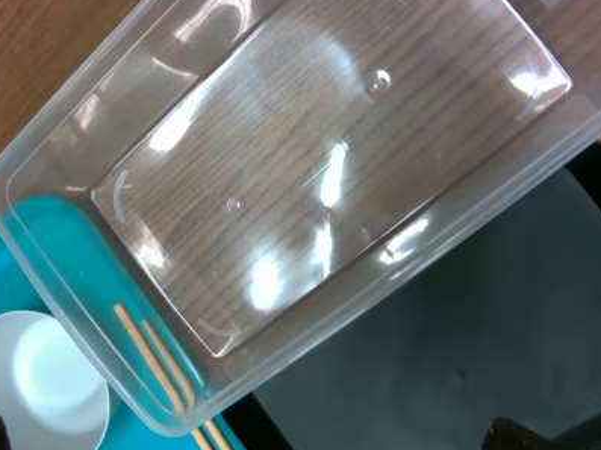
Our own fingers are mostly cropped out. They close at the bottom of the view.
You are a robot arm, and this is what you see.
Operator: How far forward, along the gripper's axis, is the white bowl at (32, 381) from the tips of the jaws, in centimetres? No need to be exact.
Robot: 23 cm forward.
Operator: Which way to the white bowl at (32, 381) from the tool tip, left or right?
Robot: It's left for the white bowl at (32, 381).
